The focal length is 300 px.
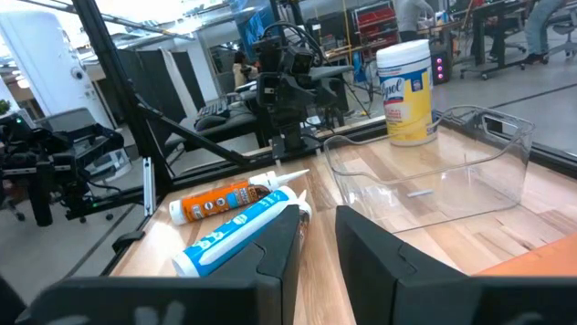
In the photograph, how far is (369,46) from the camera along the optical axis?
4.776 meters

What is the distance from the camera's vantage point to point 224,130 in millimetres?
1117

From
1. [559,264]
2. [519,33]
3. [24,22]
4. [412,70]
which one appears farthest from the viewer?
[519,33]

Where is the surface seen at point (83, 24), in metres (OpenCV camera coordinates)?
(-0.442, -0.298, 0.634)

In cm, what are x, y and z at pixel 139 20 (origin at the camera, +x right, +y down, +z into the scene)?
(-227.7, -216.6, 449.0)

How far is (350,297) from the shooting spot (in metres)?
0.088

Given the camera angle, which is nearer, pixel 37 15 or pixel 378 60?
pixel 378 60

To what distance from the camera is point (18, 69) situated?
138.91 inches

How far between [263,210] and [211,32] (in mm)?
4979

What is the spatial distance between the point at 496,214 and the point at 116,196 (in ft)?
2.829

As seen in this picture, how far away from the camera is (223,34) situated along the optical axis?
482.1 centimetres

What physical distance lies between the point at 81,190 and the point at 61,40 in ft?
13.505

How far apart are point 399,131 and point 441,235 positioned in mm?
333

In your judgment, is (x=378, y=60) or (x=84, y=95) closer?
(x=378, y=60)

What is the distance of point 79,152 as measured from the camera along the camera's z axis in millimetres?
829

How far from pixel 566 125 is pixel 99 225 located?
14.799ft

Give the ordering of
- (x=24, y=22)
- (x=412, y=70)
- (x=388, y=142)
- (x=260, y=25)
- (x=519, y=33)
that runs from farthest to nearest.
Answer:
1. (x=519, y=33)
2. (x=24, y=22)
3. (x=260, y=25)
4. (x=388, y=142)
5. (x=412, y=70)

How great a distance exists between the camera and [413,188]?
1.621 ft

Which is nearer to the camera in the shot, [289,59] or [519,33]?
[289,59]

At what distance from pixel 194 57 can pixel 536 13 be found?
489.0cm

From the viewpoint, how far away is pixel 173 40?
4717 mm

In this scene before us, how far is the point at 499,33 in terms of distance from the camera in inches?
165.69

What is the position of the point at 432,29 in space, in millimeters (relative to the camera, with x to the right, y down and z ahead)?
(2202, -2035, 4500)
